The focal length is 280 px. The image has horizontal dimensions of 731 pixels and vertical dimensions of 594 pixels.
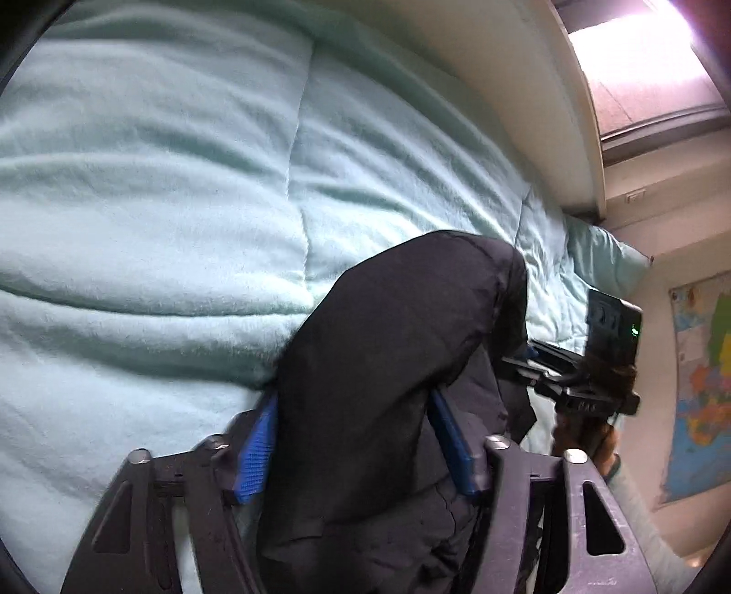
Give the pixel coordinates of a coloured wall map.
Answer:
[704,389]

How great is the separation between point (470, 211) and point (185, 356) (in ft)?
0.88

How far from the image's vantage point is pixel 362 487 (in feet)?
0.30

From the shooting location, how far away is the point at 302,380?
0.342ft

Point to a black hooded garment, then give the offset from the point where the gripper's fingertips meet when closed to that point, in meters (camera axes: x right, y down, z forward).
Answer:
(389,347), offset (0.011, -0.021, -0.025)

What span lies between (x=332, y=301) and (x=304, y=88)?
0.431ft

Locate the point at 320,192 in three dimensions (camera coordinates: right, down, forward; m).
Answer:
(-0.019, -0.058, 0.129)

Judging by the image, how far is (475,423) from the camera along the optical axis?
85 mm

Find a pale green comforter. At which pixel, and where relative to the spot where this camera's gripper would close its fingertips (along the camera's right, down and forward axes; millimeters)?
(160, 183), offset (-70, -80, -56)

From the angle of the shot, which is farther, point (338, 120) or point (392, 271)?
point (338, 120)

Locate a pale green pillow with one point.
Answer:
[603,256]

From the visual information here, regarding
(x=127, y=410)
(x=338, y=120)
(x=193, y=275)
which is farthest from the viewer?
(x=338, y=120)

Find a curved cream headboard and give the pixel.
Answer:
[526,92]

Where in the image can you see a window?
[649, 60]

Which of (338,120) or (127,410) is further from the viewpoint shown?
(338,120)

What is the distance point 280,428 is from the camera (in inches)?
3.97

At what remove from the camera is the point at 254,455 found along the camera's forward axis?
7.6 centimetres

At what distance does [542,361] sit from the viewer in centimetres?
22.4

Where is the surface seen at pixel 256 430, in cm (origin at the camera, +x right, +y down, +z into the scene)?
(-3.3, 3.8, 8.1)

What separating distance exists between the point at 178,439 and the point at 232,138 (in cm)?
11.8

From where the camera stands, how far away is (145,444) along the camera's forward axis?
0.06 meters

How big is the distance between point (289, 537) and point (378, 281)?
11.2 cm

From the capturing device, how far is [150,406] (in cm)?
6.7
